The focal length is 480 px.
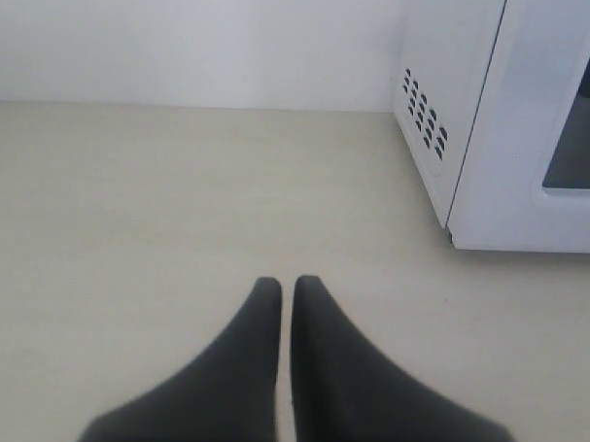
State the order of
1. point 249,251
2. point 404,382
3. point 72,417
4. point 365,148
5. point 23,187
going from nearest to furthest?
1. point 404,382
2. point 72,417
3. point 249,251
4. point 23,187
5. point 365,148

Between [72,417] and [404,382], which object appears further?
[72,417]

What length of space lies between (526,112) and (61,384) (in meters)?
0.346

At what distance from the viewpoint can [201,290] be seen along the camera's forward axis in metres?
0.369

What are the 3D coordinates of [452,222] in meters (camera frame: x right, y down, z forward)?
(0.129, 0.001, 0.395)

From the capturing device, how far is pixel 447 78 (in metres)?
0.418

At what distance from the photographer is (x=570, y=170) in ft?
1.143

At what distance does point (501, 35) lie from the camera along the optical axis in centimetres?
31.5

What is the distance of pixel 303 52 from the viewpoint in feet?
1.979

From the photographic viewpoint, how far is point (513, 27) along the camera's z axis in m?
0.295

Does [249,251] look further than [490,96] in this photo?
Yes

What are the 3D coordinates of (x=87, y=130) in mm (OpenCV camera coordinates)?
(-261, -114, 602)

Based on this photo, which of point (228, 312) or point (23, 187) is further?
point (23, 187)

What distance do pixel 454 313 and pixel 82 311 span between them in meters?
0.268

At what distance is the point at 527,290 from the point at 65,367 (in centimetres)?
33.0

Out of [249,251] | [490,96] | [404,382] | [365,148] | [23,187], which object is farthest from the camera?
[365,148]

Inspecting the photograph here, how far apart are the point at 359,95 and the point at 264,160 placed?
0.184 metres

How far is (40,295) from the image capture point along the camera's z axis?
0.364 metres

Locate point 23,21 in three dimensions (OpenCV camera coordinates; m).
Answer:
(-0.335, -0.246, 0.585)

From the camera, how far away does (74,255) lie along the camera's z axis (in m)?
0.404

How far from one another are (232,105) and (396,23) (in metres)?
0.235

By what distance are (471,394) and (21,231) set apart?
38.6 cm

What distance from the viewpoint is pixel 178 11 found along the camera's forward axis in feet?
1.888
